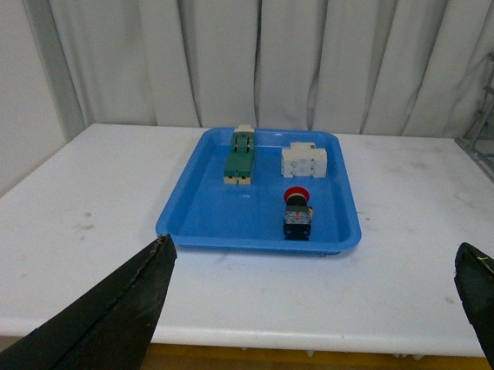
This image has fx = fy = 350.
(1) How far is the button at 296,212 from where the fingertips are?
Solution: 14.7 in
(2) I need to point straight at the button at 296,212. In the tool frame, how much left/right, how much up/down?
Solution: right by 0.6 in, down by 8.7 in
